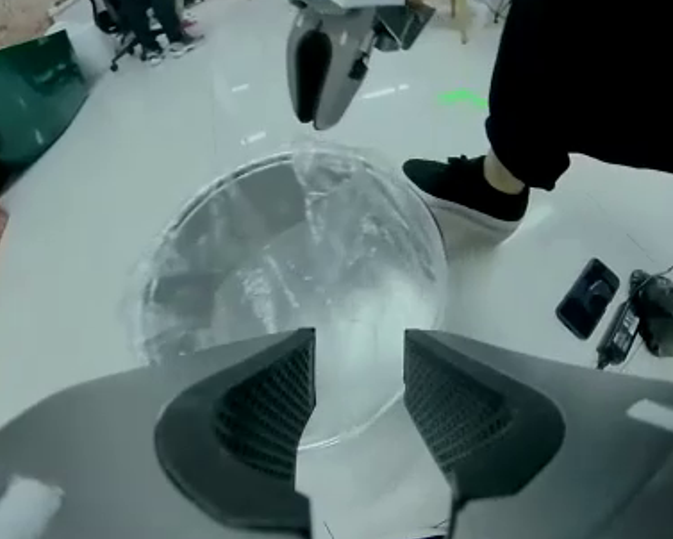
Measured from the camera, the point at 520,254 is 47.1 cm away.
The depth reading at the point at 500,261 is 47.3 cm.
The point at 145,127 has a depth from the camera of 88.0 cm.
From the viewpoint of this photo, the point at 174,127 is 83.8 cm away.
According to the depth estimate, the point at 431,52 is 85.3 cm from the camera.
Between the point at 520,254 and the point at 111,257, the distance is 96.4 cm.
